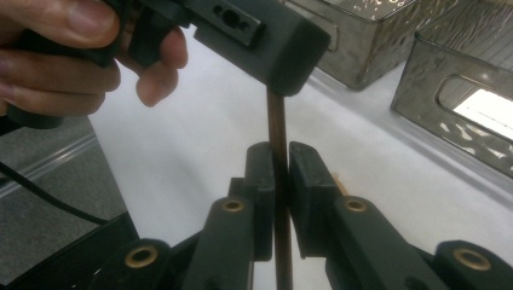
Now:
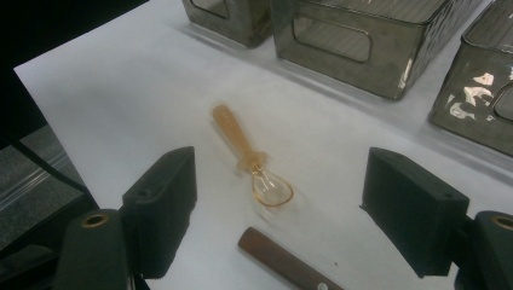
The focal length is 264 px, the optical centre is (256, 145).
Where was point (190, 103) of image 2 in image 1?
hidden
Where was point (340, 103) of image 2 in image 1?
[494, 202]
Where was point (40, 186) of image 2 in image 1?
[63, 166]
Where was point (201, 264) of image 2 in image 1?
out of view
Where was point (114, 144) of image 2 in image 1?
[183, 200]
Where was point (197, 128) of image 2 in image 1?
hidden
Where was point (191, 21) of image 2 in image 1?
hidden
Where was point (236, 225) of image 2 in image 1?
out of view
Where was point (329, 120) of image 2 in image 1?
[482, 227]
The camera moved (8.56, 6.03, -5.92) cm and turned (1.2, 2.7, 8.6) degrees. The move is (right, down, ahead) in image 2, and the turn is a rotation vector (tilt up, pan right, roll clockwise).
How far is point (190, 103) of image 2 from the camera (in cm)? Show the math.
In image 1: hidden, so can't triangulate
Depth by eye ≈ 29.4 cm
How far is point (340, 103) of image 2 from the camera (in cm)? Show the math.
In image 1: (494, 202)
Lens distortion: small
With the camera's turn undone = (494, 202) rotated by (-1.2, -2.7, -8.6) degrees = (479, 171)
Parallax in x = 479 − 340 = 139 px
Pixels from centre = 479 − 256 = 223 px
Depth = (focal length × move right − pixels from centre × move ahead) ÷ parallax = (264 × 8.56 − 223 × (-5.92)) ÷ 139 = (2259.84 − (-1320.16)) ÷ 139 = 3580 ÷ 139 = 25.8 cm
